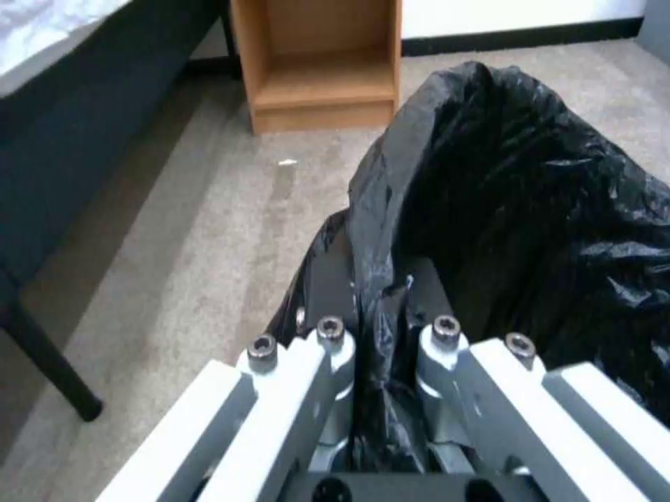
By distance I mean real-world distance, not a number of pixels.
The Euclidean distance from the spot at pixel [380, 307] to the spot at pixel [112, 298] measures 26 inches.
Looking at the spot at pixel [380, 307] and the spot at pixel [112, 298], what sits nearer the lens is the spot at pixel [380, 307].
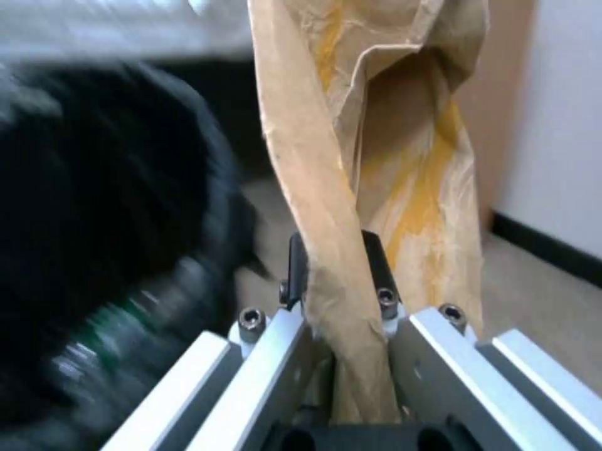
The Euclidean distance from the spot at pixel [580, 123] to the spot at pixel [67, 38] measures 39 inches.
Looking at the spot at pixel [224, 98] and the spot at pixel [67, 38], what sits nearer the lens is the spot at pixel [67, 38].
